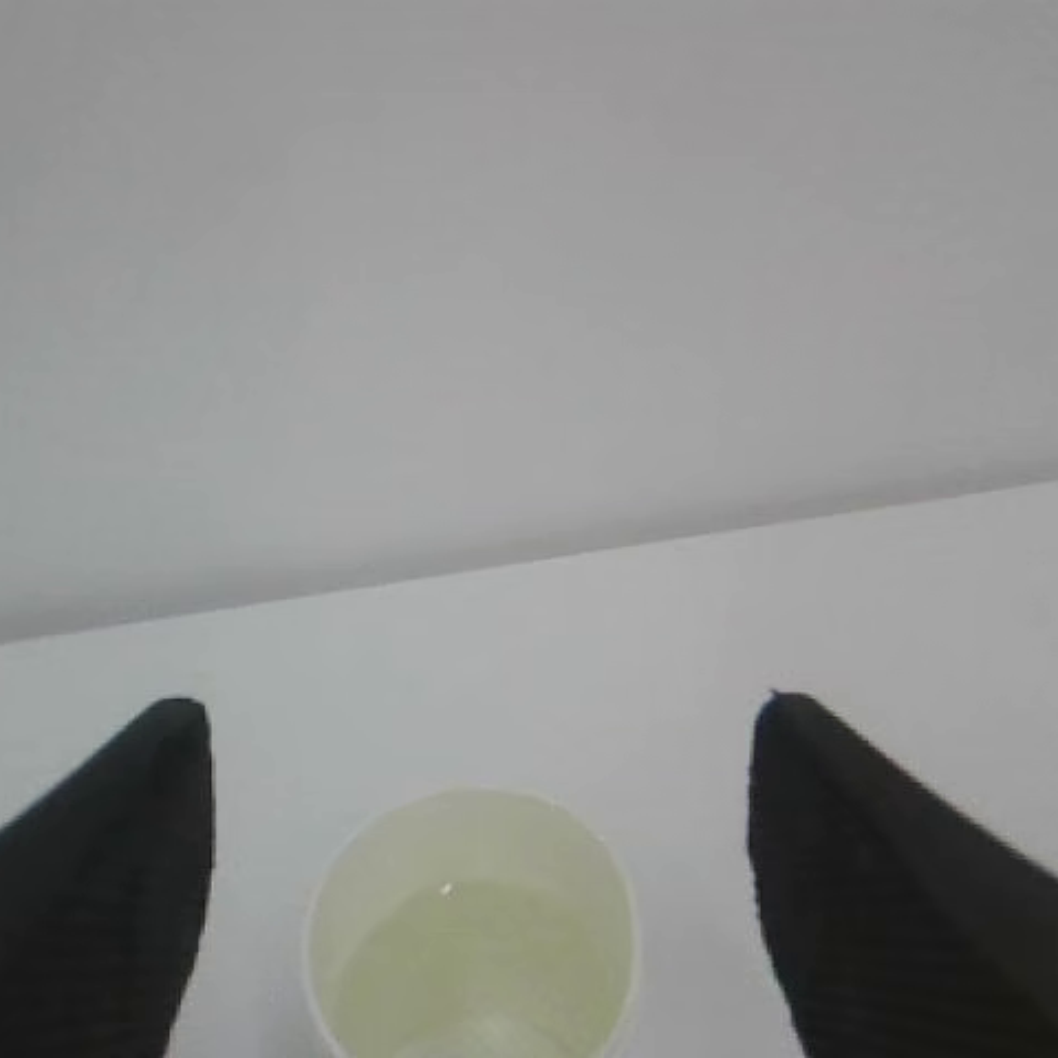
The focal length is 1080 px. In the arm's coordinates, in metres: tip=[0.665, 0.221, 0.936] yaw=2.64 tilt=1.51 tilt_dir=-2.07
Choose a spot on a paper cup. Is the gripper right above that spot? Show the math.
Paper cup: at (468, 929)
Where the gripper would land: below the image
Gap right in the image: about -0.001 m
Gap up in the image: about 0.137 m
Image right, in the arm's axes = (cos(yaw), sin(yaw)) = (cos(2.64), sin(2.64)) = (-0.877, 0.481)
Image up, in the arm's axes = (-sin(yaw), cos(yaw)) = (-0.481, -0.877)
Move = gap right * image right + gap up * image up = -0.001 * (-0.877, 0.481) + 0.137 * (-0.481, -0.877) = (-0.065, -0.121) m
New position = tip + move = (0.665, 0.221) + (-0.065, -0.121) = (0.600, 0.100) m
Distance to move = sqrt((-0.065)^2 + (-0.121)^2) = 0.137 m
Lined up (within 0.02 m)? 0.137 >= 0.02, so no
